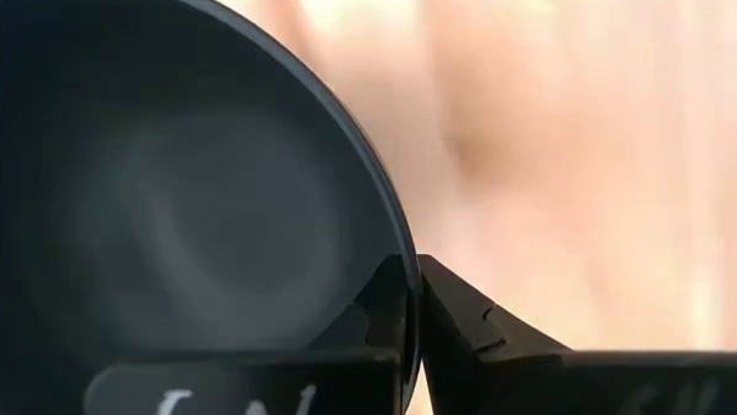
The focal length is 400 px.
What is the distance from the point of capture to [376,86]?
0.17 meters

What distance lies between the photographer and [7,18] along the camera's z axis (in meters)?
0.10

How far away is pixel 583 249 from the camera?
0.18 meters

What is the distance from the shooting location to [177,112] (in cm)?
12.8

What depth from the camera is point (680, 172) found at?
0.532 feet

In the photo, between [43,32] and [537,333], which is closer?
[537,333]

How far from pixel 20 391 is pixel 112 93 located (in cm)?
9.7

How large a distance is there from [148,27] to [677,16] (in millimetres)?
182

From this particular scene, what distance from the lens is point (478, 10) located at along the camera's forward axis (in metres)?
0.16

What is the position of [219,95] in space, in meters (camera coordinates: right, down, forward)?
(-0.046, -0.035, 0.123)

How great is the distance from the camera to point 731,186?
0.16 metres

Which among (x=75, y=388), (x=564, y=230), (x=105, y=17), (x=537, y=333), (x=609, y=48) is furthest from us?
(x=564, y=230)

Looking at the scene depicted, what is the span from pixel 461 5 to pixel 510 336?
140 mm

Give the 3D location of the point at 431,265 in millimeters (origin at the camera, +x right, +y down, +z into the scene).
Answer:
(15, 14, 97)

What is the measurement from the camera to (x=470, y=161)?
0.17m

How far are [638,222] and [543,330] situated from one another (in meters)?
0.07

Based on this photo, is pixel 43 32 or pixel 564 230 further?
pixel 564 230

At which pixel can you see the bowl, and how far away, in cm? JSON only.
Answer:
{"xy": [167, 216], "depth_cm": 14.3}
